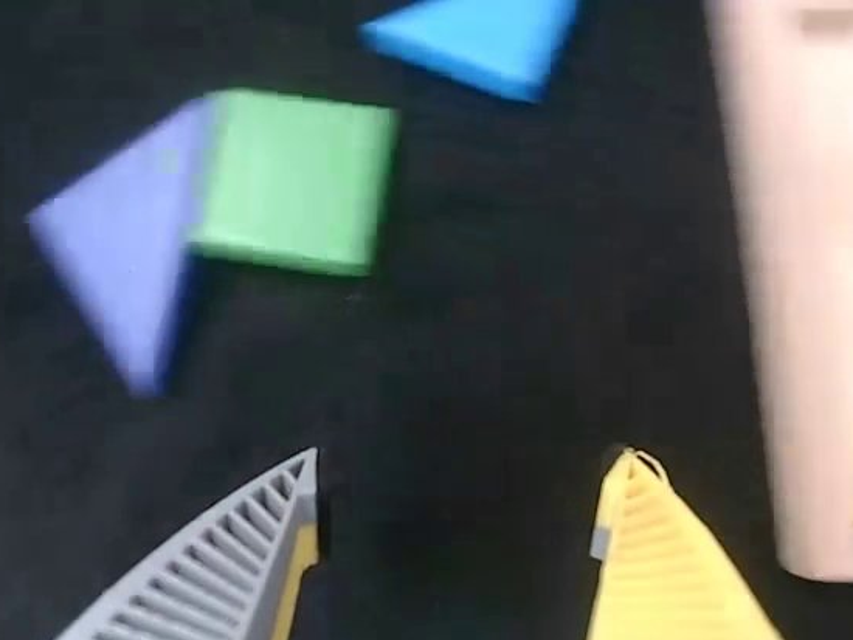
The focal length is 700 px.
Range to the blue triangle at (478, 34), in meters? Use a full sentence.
In this image, the depth of the blue triangle at (478, 34) is roughly 0.16 m.
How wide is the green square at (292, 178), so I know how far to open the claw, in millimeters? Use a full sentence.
The width of the green square at (292, 178) is 39 mm.
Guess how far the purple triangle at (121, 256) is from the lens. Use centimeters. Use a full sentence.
The distance from the camera to the purple triangle at (121, 256) is 16 cm.
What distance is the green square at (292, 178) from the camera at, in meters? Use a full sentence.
Seen from the camera, the green square at (292, 178) lies at a depth of 0.15 m.
